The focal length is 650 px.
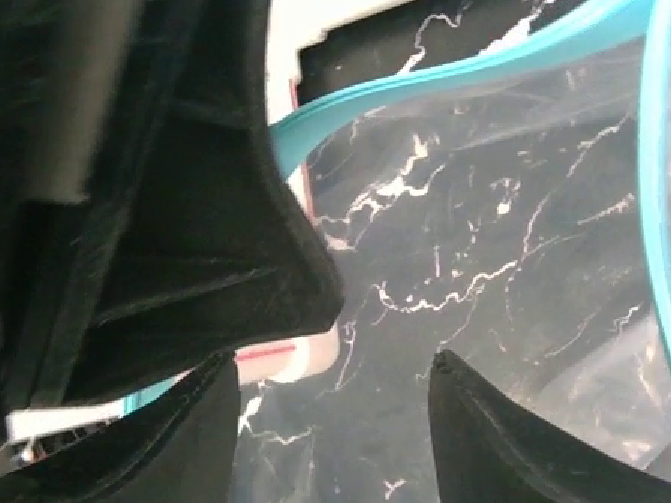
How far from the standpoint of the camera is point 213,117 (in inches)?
3.96

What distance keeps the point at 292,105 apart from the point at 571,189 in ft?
0.53

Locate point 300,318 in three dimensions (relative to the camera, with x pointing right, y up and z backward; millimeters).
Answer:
(-8, -16, -158)

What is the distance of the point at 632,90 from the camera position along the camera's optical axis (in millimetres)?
304

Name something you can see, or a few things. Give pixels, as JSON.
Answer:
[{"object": "zipper", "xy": [662, 241]}]

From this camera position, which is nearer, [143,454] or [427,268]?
[143,454]

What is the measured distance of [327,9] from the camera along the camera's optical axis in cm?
36.0

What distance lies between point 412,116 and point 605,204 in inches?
4.43

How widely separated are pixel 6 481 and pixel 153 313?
0.192 feet

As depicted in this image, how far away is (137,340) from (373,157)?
25.6 centimetres

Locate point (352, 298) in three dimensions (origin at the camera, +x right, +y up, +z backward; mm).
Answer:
(10, -27, -372)

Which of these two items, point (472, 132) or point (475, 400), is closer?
point (475, 400)

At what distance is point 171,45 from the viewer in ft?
0.26

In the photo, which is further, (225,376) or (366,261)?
(366,261)

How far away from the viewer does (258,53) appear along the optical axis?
94 mm

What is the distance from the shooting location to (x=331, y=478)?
0.38m

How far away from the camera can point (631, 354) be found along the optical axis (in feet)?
0.98

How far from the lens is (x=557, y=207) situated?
1.045 feet
